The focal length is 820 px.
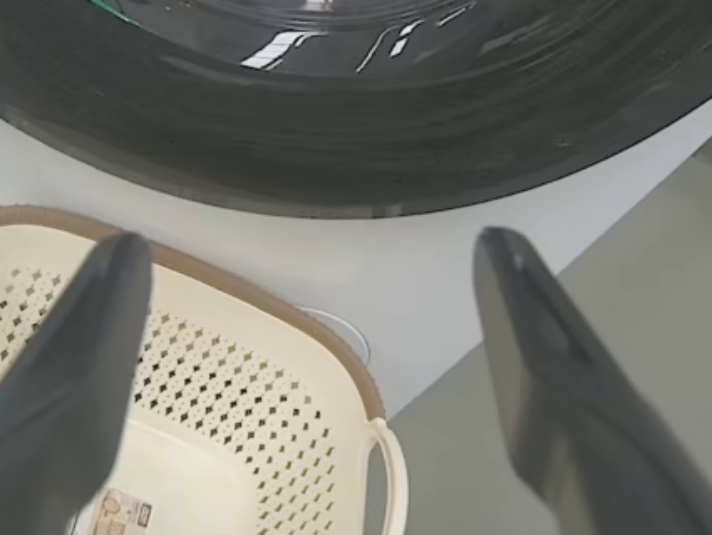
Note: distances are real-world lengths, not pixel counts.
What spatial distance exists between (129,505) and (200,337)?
0.121 m

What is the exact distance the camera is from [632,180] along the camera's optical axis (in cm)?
47.3

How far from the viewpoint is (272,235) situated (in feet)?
1.677

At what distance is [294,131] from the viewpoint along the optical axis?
1.305 ft

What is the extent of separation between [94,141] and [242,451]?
289mm

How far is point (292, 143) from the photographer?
0.401 meters

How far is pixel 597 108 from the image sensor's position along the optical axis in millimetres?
380

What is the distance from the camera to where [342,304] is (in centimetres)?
56.1

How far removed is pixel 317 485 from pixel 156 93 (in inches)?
11.37

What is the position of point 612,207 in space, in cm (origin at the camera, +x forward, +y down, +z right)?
(48.9, -3.5, 15.1)

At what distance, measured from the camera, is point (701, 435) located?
954 millimetres

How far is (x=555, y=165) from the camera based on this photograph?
402 millimetres

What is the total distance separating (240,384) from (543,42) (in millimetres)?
326

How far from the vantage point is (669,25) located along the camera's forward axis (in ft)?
1.165

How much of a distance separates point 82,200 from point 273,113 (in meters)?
0.165

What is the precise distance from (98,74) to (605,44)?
0.236m

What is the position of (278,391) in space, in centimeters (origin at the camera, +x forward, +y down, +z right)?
(57.5, 8.6, -5.3)

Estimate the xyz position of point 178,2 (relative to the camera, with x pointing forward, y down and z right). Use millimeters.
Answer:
(378, -126, -85)
